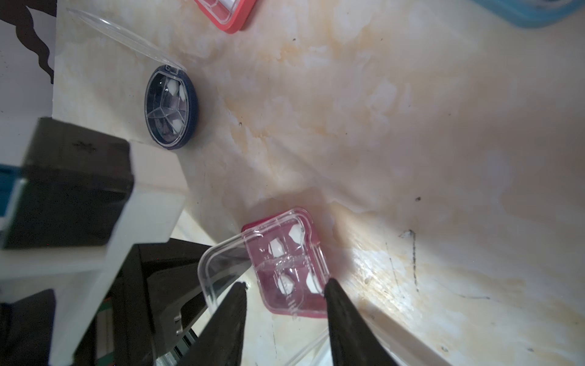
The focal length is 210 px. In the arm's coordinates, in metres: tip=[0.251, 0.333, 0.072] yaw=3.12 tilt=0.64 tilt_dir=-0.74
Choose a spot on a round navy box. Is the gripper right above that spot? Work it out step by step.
Round navy box: at (171, 108)
Going straight down, the gripper lands at: (329, 248)
Error right in the picture ≈ -0.155 m
Error up in the picture ≈ 0.107 m
Picture right, in the arm's axes = (cos(yaw), sin(yaw)) = (cos(3.12), sin(3.12)) = (-1.000, 0.022)
Picture up, in the arm's axes = (-sin(yaw), cos(yaw)) = (-0.022, -1.000)
Move = error right · picture right + error up · picture up = -0.155 · (-1.000, 0.022) + 0.107 · (-0.022, -1.000) = (0.153, -0.110) m
Goal = tip + move = (0.251, 0.333) + (0.153, -0.110) = (0.404, 0.223) m
Distance to move = √(0.153² + (-0.110)²) = 0.188 m
Lined up (within 0.02 m)? 0.188 ≥ 0.02, so no
